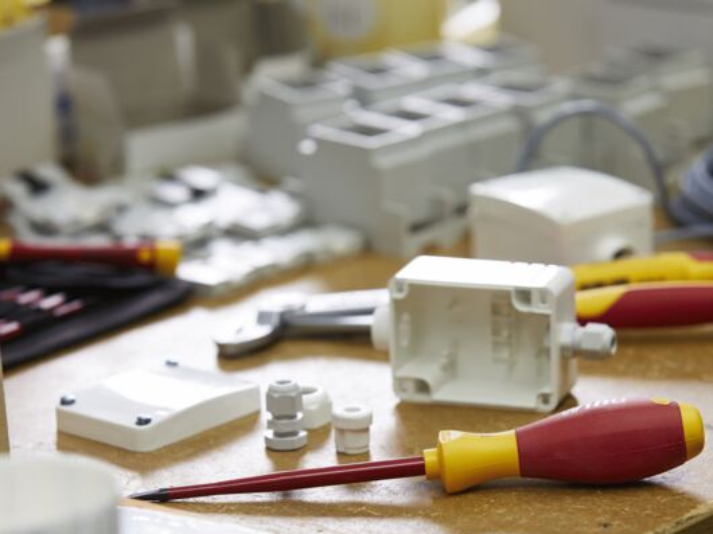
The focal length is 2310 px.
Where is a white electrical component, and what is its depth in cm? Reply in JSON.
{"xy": [486, 332], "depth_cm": 95.6}
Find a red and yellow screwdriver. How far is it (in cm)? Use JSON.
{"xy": [514, 452], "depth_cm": 86.5}
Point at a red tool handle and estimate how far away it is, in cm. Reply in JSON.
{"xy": [673, 303], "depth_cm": 101.4}
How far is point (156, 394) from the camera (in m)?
0.953
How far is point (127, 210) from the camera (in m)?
1.229
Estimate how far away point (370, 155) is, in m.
1.158
